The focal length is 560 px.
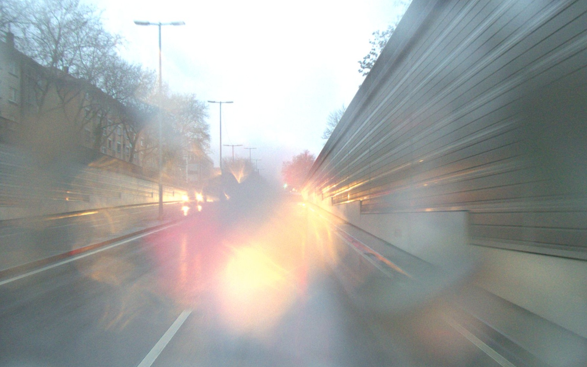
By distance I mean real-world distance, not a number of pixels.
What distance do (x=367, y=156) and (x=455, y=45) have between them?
9.92 meters

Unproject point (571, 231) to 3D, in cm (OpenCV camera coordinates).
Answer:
(290, 47, 584)

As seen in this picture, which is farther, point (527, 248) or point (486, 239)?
point (486, 239)

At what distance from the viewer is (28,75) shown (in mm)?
60859

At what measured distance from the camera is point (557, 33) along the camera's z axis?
615cm

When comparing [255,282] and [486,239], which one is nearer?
[486,239]

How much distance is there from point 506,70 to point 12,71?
6112 centimetres

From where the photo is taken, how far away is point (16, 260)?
38.0 ft

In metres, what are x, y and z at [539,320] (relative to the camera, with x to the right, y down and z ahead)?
(2.81, 1.49, 6.39)

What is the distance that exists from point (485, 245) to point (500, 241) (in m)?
0.56

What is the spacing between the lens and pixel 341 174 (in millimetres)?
28363

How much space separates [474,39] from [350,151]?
51.8 ft

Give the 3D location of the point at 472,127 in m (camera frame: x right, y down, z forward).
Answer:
(2.79, -0.83, 8.76)

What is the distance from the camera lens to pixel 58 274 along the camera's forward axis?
10.3m

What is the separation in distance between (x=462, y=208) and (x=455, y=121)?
1.43 metres

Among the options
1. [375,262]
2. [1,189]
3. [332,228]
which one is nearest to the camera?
[375,262]

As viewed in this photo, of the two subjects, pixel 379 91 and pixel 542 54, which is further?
pixel 379 91

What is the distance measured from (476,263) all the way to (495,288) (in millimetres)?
777

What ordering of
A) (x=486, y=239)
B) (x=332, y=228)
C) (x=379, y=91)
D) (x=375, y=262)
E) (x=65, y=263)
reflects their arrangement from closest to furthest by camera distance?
(x=486, y=239) → (x=65, y=263) → (x=375, y=262) → (x=379, y=91) → (x=332, y=228)

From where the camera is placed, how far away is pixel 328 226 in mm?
25579

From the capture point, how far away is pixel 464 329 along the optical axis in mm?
6463

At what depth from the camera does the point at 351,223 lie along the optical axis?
24480mm

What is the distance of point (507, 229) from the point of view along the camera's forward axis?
7.44 metres
